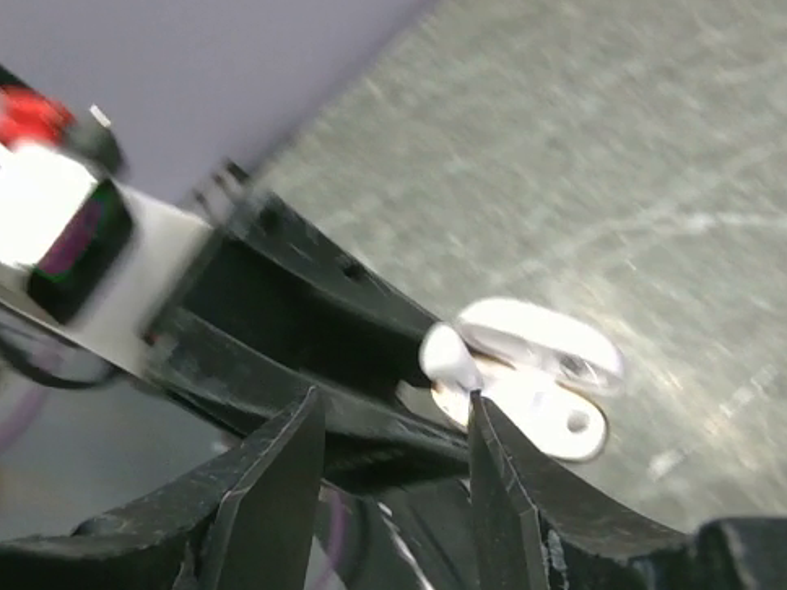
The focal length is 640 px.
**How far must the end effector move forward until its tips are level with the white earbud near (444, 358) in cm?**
3.4

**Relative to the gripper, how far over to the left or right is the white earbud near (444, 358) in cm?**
1.4 to the right

